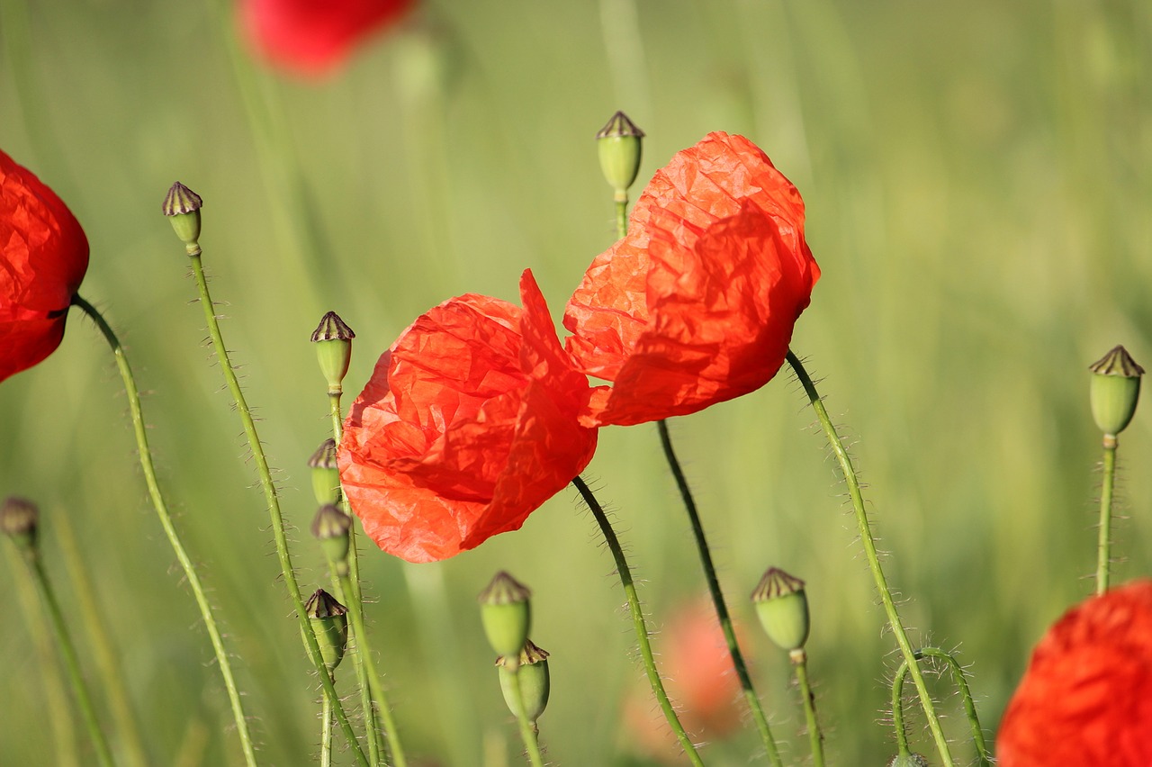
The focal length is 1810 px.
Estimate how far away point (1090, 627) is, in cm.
30.3
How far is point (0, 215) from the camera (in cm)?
36.7
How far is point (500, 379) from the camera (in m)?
0.377
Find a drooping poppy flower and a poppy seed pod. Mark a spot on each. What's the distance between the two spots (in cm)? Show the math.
Drooping poppy flower: at (464, 426), depth: about 34.7 cm
Poppy seed pod: at (1114, 391), depth: about 36.8 cm
Difference in the image plane: about 13.1 cm
Depth difference = 36.8 - 34.7 = 2.1 cm
Distance = sqrt(difference in the image plane^2 + depth difference^2) = sqrt(13.1^2 + 2.1^2) = 13.3 cm
